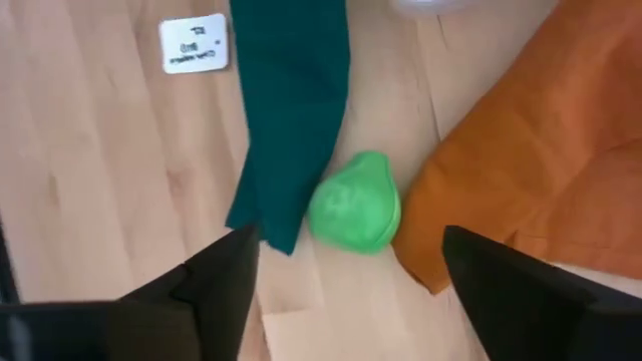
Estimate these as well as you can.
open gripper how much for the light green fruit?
4.8 centimeters
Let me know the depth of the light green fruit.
17.0 centimeters
